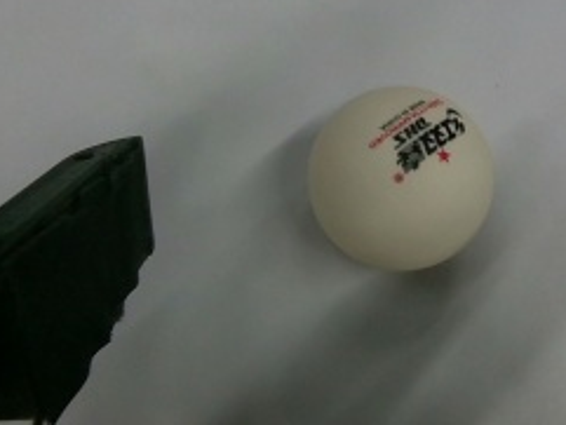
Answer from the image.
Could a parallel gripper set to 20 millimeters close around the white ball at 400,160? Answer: no
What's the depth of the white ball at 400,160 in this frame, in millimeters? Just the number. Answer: 93
